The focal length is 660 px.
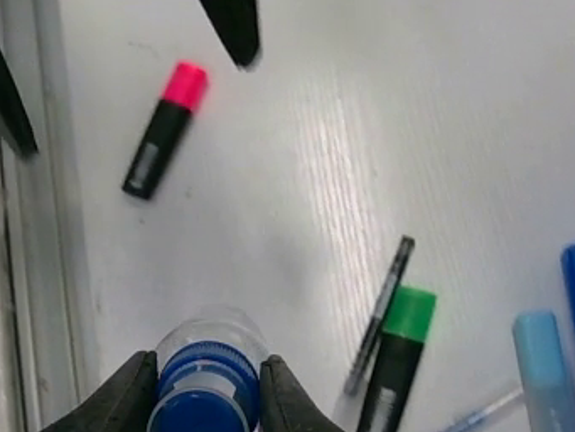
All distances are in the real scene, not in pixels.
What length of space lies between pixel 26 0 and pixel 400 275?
0.382 m

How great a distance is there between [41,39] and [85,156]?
0.114m

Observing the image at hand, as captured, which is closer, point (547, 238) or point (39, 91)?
point (547, 238)

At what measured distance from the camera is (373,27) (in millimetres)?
503

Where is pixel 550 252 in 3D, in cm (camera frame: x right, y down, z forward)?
(16.9, 2.4, 44.0)

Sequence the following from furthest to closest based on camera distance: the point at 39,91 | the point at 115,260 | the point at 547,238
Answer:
the point at 39,91 > the point at 115,260 > the point at 547,238

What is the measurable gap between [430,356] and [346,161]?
0.146 m

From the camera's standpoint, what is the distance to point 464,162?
46.4 centimetres

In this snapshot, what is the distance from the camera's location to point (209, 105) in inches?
19.70

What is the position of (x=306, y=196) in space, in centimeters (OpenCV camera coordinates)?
(1.2, -1.3, 47.0)

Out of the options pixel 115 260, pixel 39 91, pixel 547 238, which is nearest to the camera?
pixel 547 238

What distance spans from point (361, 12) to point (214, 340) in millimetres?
409

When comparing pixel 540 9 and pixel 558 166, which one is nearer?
pixel 558 166

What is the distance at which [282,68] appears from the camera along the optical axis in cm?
50.2

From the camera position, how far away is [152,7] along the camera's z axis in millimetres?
533

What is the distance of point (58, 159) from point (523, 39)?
34.9 centimetres

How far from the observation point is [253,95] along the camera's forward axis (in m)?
0.498

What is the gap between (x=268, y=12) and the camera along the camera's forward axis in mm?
518

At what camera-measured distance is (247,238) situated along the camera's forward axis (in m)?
0.465

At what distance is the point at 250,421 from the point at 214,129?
15.11 inches

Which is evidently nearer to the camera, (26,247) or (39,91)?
(26,247)

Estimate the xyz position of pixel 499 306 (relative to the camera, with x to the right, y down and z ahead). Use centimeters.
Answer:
(13.5, 5.9, 43.2)

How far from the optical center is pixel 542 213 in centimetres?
44.8
